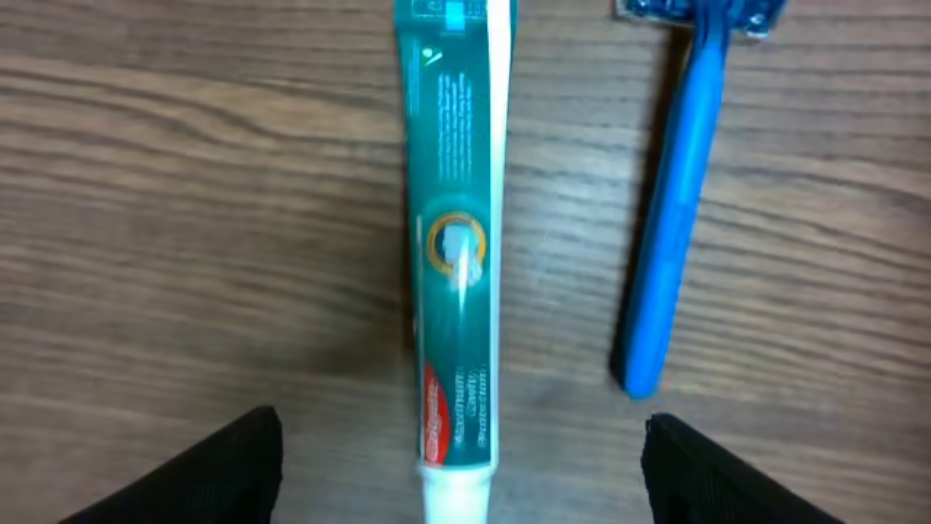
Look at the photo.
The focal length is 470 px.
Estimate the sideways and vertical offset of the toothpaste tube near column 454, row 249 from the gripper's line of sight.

left 0.1 in, up 0.9 in

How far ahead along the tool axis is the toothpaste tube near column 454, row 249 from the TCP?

1.4 in

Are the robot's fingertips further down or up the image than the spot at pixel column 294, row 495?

up

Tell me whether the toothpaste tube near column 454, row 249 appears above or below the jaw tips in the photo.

above

